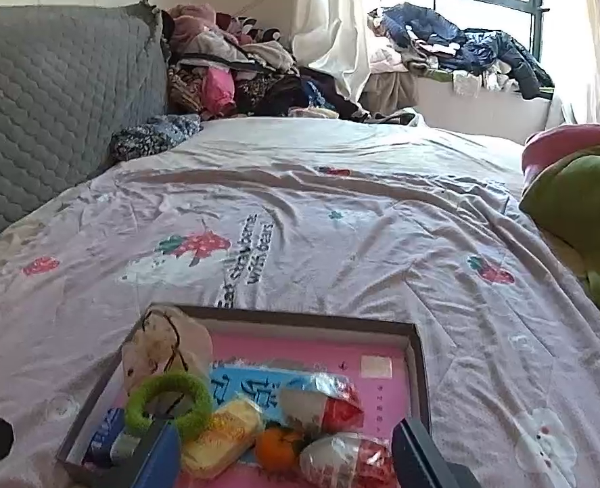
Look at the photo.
What is the distance between the camera and the surface at (580, 44)? (Unit: inches)
Roughly 82.5 in.
Work out how far the shallow pink-lined tray @ (419, 374) is from the camera's viewpoint. (Unit: inches)
Maybe 14.4 in.
Which is at a greater distance from the camera, the surface at (299, 91) or the surface at (24, 222)?
The surface at (299, 91), by depth.
